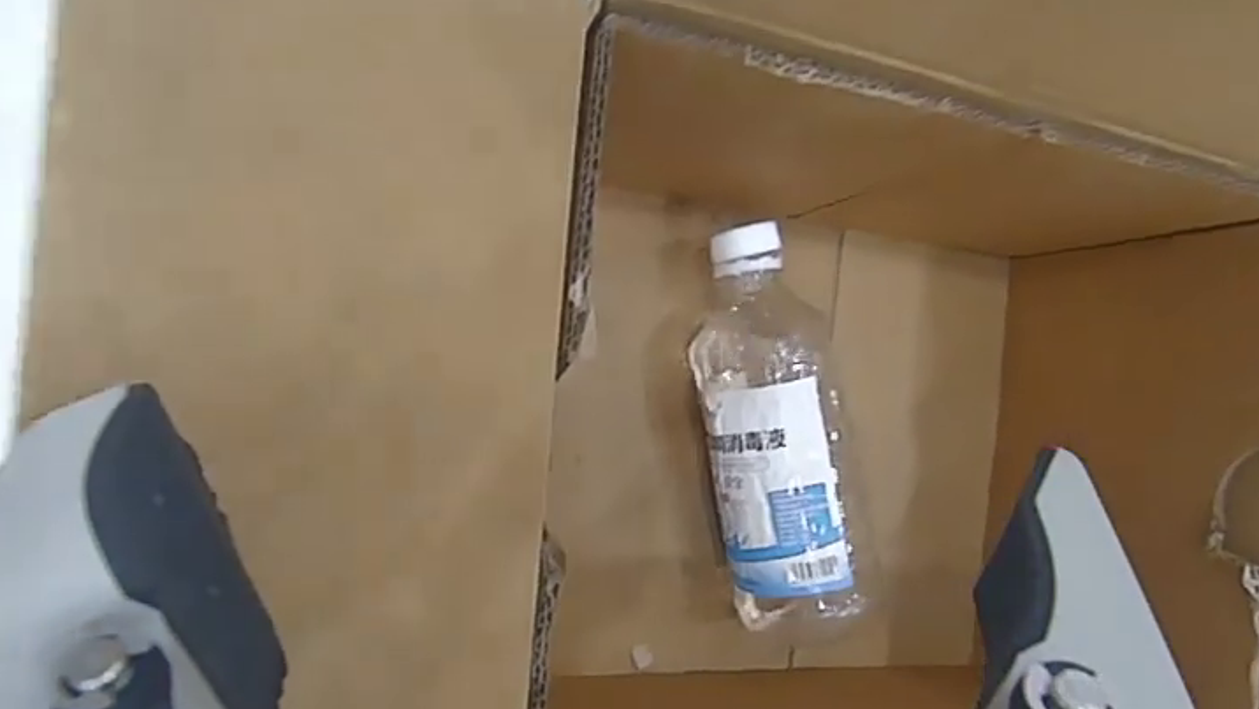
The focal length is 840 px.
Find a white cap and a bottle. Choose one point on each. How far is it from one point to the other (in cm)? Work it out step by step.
White cap: at (744, 250), depth ≈ 36.7 cm
Bottle: at (758, 366), depth ≈ 36.7 cm
Gap in the image plane ≈ 5.1 cm
Depth gap = 36.7 − 36.7 = 0.0 cm
Total distance = √(gap in the image plane² + depth gap²) = √(5.1² + 0.0²) = 5.1 cm
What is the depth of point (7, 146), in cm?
30.2
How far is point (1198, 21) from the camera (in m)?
0.22
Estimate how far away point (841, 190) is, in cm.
35.0
